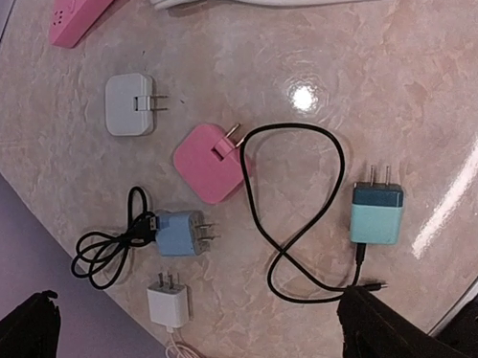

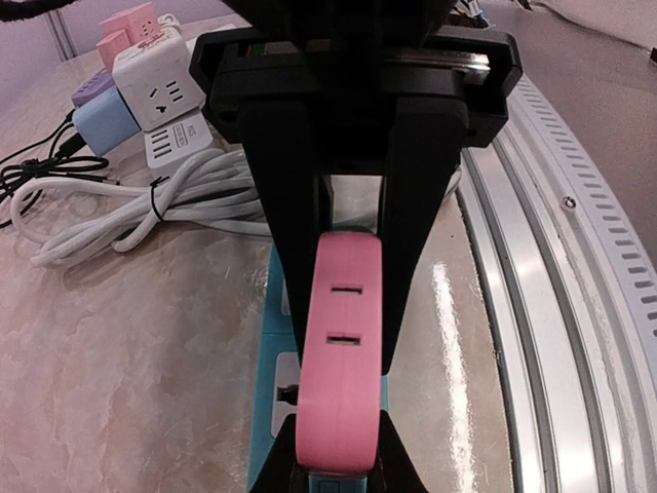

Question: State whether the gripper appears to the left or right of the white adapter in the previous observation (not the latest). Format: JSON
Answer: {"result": "right"}

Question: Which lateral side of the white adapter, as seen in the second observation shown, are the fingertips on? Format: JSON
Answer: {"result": "right"}

